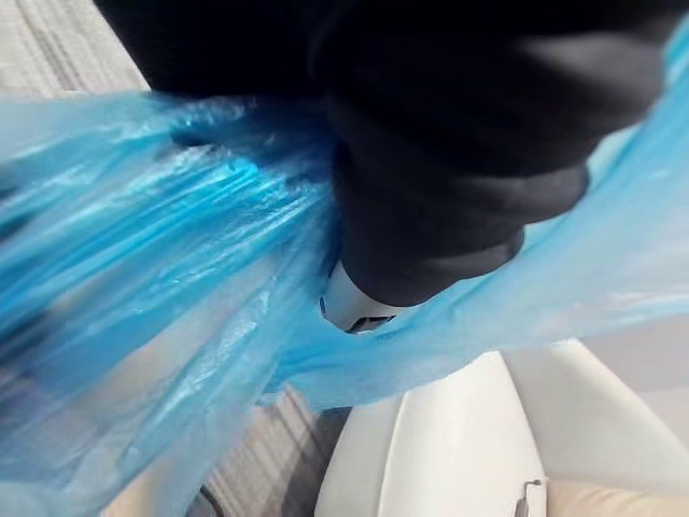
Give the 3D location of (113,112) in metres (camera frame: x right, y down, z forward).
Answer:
(-0.075, -0.049, 0.102)

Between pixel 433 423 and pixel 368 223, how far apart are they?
22.17 inches

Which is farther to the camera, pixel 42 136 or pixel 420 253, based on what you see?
pixel 42 136

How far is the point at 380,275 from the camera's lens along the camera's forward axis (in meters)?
0.09

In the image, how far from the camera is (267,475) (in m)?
0.68

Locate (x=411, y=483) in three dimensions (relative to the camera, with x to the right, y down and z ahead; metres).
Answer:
(0.088, 0.319, 0.485)

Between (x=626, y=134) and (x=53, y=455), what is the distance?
0.31m

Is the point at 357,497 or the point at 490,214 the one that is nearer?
the point at 490,214

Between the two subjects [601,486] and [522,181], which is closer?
[522,181]

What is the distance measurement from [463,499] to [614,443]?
0.58 meters

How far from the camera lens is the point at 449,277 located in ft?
0.27

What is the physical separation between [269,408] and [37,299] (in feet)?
2.27

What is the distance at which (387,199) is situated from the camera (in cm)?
6.8

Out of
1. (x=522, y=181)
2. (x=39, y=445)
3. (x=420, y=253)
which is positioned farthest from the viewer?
(x=39, y=445)

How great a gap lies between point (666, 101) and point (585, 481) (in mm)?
979

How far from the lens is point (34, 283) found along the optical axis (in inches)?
4.20

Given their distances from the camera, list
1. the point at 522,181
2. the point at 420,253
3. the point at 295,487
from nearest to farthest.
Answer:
the point at 522,181 → the point at 420,253 → the point at 295,487

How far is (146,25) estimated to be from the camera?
7.6 cm

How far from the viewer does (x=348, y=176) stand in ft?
0.24

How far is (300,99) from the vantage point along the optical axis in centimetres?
8.7

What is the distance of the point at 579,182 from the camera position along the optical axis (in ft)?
0.20

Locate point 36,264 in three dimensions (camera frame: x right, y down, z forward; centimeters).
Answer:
(-10.3, -0.1, 10.5)

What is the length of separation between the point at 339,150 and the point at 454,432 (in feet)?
1.90
